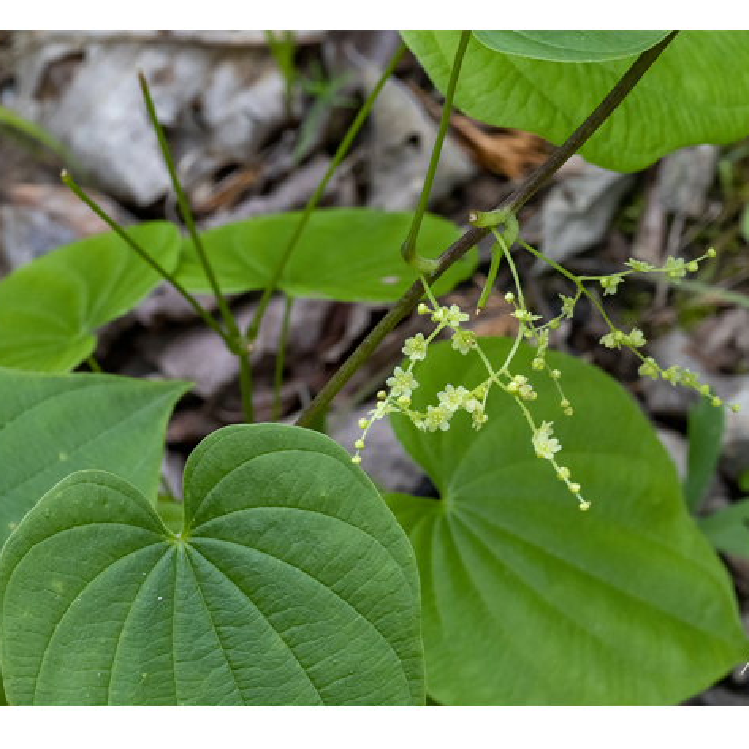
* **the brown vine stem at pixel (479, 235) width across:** 0.2 cm
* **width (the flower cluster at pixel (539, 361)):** 6.1 cm
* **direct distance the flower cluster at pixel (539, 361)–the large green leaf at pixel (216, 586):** 6.1 cm
